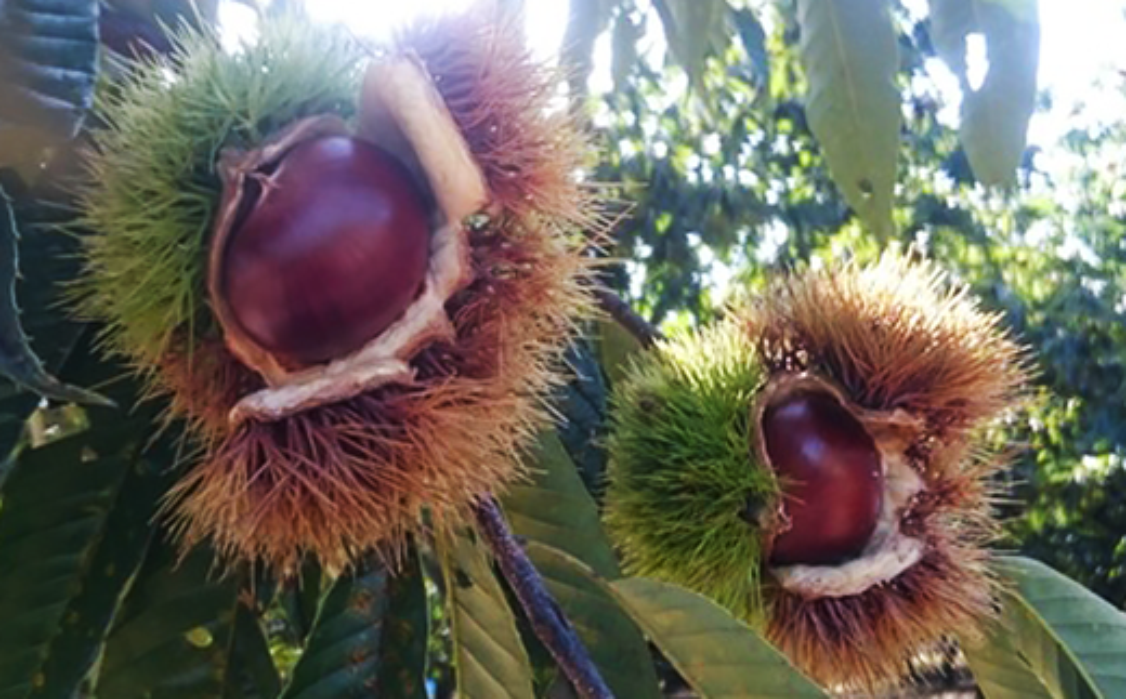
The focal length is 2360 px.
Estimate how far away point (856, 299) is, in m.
0.42
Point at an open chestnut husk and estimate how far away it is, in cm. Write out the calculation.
Pixel: (341, 273)
Edges: (293, 568), (380, 48)
Size in pixels = sqrt((380 - 293)^2 + (568 - 48)^2) = 527 px
True size: about 7.8 cm
Distance from the camera = focal length * true size / size in pixels = 2360 * 7.8 / 527 = 34.9 cm
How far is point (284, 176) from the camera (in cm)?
34.6
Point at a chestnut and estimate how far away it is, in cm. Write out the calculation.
Pixel: (325, 249)
Edges: (265, 349), (386, 152)
Size in pixels = sqrt((386 - 265)^2 + (349 - 152)^2) = 231 px
True size: about 3.4 cm
Distance from the camera = focal length * true size / size in pixels = 2360 * 3.4 / 231 = 34.7 cm
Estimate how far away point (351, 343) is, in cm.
35.1
